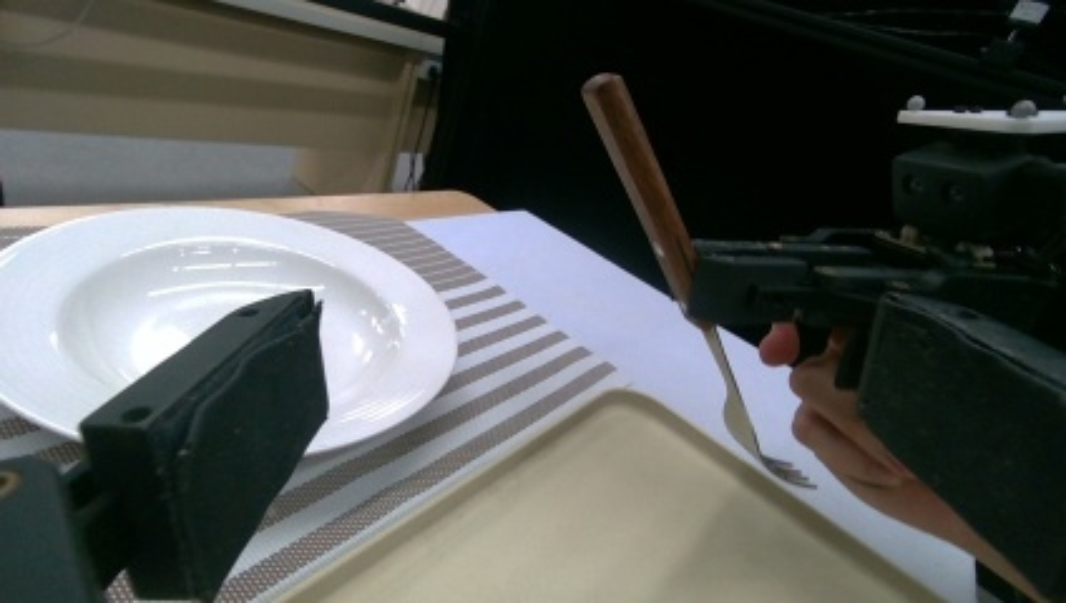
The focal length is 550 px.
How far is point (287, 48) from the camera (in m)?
1.493
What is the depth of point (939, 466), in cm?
7.8
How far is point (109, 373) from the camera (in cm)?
23.5
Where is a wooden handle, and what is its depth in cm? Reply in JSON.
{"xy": [604, 91], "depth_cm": 16.8}
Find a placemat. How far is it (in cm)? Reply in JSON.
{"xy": [526, 375], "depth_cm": 36.5}
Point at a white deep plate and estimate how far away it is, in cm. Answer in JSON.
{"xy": [124, 280], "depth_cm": 27.9}
